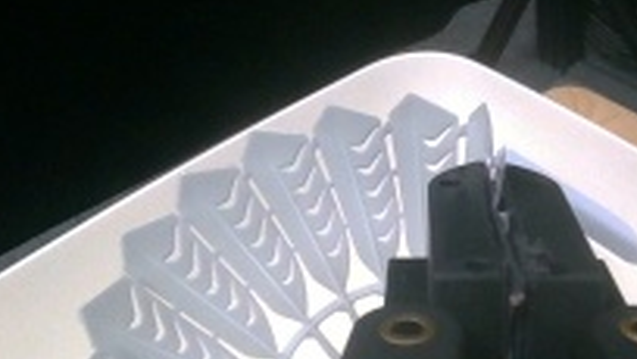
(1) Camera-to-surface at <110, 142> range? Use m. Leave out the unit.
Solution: 1.23
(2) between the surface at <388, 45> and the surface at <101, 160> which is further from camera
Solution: surface at <388, 45>
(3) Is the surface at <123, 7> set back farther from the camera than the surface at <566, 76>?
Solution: no
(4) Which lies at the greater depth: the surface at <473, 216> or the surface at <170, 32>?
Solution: surface at <170, 32>
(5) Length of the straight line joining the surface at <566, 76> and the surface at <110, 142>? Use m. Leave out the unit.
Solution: 0.99
